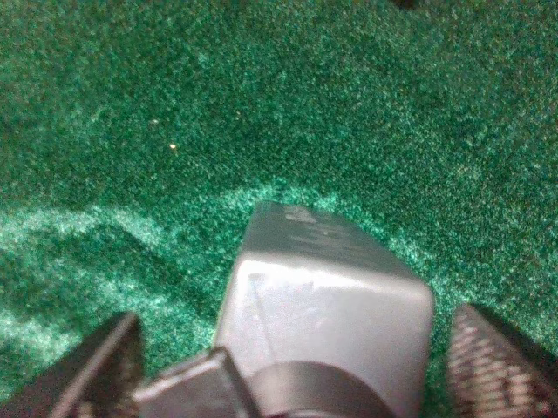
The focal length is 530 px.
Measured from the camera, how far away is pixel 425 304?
0.285 ft

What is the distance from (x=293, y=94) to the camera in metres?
0.181

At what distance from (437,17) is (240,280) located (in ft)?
0.437

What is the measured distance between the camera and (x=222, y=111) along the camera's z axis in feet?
0.594

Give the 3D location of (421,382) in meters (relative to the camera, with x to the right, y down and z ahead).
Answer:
(0.023, 0.029, 0.089)

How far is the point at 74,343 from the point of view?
18.7 centimetres

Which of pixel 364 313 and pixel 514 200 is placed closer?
pixel 364 313

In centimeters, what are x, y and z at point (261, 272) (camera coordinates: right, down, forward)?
(-0.3, 1.0, 8.7)

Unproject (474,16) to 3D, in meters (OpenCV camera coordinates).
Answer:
(0.065, -0.065, 0.180)

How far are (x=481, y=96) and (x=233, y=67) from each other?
0.085 meters

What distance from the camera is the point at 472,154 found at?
0.184 meters

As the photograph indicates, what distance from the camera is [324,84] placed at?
181mm

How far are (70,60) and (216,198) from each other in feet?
0.218

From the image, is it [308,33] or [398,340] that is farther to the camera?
[308,33]

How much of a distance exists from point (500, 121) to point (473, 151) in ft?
0.043

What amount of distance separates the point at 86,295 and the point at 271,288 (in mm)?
120

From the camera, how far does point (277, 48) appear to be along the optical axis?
179mm

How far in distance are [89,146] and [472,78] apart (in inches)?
5.20

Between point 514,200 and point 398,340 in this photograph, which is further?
point 514,200

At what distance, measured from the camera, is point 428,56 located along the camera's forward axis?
7.11 inches

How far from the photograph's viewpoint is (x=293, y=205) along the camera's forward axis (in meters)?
0.181
